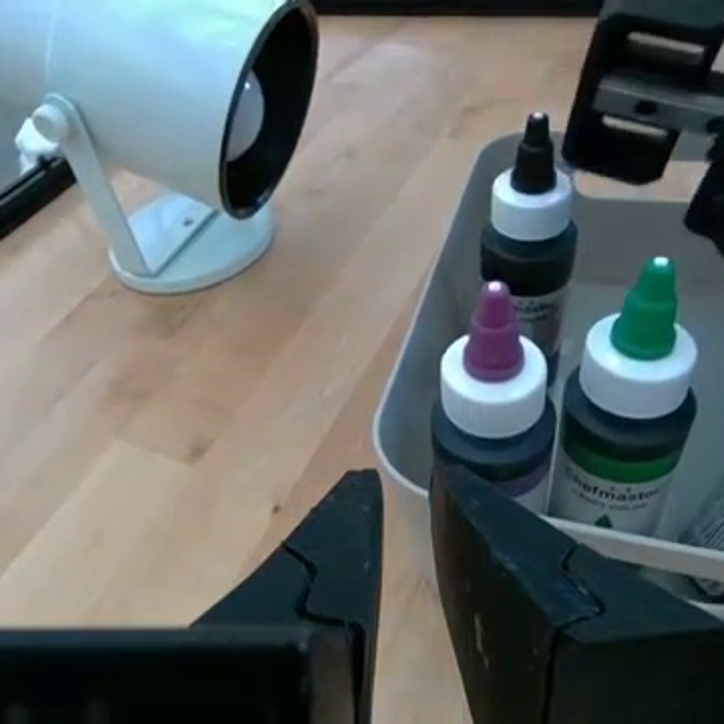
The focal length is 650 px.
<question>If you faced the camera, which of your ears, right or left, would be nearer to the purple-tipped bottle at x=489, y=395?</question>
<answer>left</answer>
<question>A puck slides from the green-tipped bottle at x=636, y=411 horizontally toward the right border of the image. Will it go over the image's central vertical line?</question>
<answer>no</answer>
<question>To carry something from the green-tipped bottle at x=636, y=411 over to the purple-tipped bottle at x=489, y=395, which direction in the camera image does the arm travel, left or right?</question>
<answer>left</answer>
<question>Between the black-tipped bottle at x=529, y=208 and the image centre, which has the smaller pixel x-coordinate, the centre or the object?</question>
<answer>the centre</answer>
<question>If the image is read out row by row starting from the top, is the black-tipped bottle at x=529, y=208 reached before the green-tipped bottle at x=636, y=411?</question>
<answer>yes</answer>
